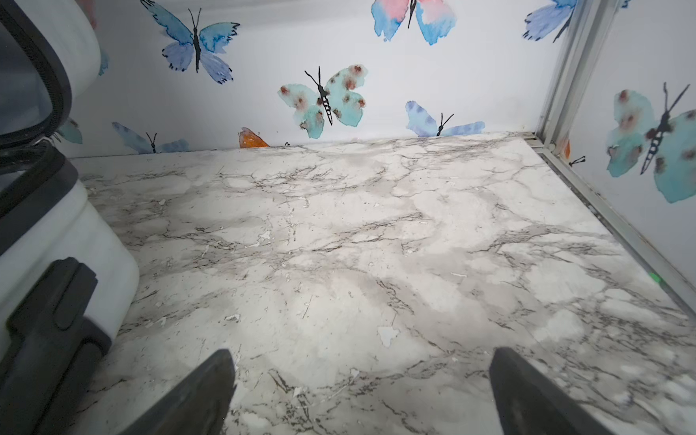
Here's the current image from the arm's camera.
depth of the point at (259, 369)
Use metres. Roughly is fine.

0.19

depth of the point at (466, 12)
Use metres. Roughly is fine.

0.36

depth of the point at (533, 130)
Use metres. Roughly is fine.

0.43

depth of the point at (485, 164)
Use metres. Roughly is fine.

0.35

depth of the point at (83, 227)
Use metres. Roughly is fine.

0.21

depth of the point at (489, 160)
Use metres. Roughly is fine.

0.35

